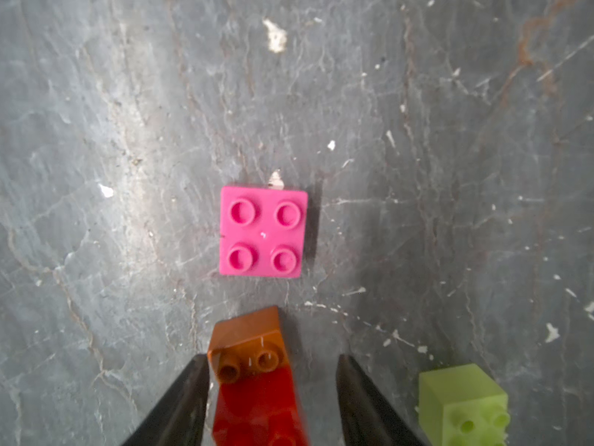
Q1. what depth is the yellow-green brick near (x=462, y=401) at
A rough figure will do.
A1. 125 millimeters

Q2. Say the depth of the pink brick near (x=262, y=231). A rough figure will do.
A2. 93 millimeters

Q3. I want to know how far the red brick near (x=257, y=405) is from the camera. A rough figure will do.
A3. 92 millimeters

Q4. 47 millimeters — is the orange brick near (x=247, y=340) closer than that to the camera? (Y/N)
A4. N

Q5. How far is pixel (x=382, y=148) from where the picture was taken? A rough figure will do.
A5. 113 millimeters

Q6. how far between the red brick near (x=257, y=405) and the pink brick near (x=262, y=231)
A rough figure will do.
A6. 60 millimeters

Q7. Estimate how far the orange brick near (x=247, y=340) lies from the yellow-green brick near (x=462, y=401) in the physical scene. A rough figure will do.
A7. 107 millimeters

